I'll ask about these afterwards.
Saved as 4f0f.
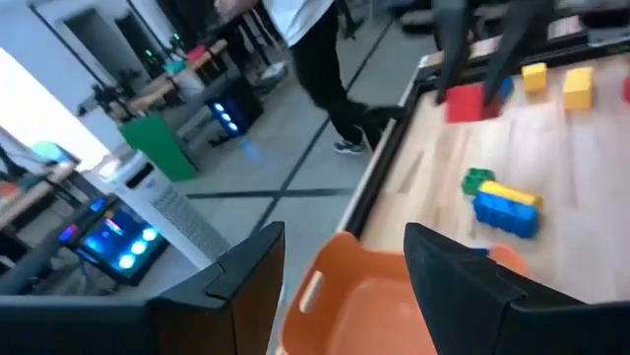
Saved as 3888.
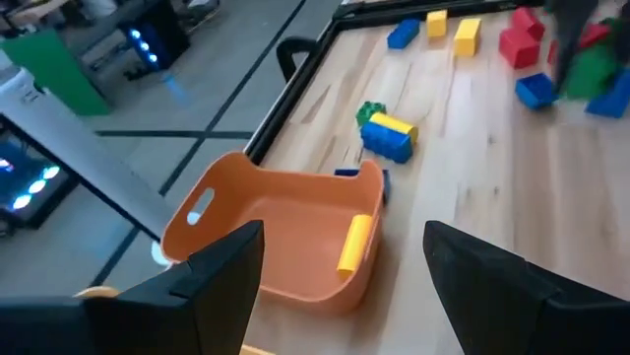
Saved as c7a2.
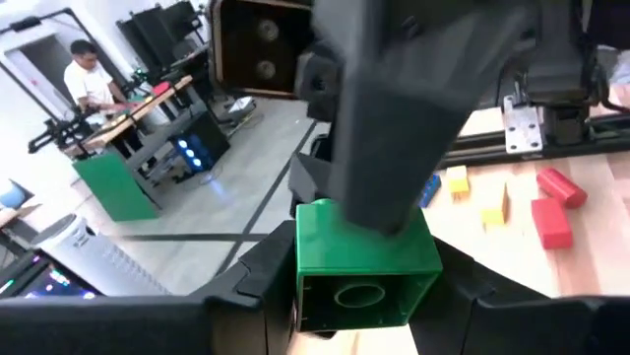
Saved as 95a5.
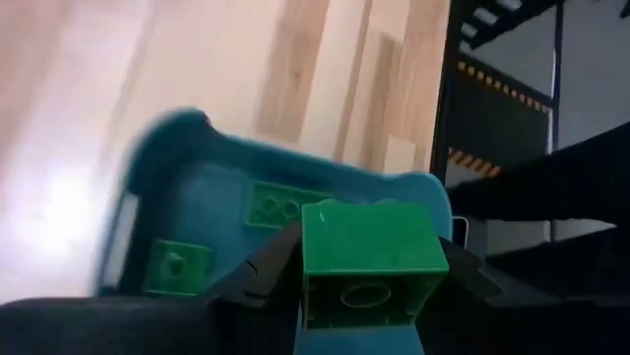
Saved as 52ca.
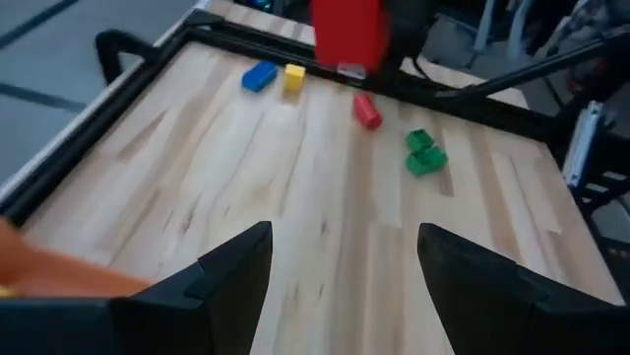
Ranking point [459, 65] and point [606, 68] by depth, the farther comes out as point [459, 65].
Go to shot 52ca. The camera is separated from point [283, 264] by 0.4 metres.
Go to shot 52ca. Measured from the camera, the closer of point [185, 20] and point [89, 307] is point [89, 307].
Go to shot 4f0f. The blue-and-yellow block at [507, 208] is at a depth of 0.3 metres.
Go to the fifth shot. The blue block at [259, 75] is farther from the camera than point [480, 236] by 0.1 metres.
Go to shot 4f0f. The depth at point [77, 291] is 2.5 metres.
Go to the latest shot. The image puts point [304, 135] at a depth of 0.5 metres.
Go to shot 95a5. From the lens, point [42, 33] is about 0.2 metres away.
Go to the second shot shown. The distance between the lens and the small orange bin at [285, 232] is 0.4 metres.
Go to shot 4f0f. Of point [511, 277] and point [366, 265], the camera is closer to point [511, 277].
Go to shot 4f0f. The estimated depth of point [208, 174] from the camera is 3.2 metres.
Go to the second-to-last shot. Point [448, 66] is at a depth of 0.4 metres.
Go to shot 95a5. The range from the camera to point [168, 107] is 0.2 metres.
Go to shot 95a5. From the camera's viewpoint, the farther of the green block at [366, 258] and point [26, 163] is point [26, 163].
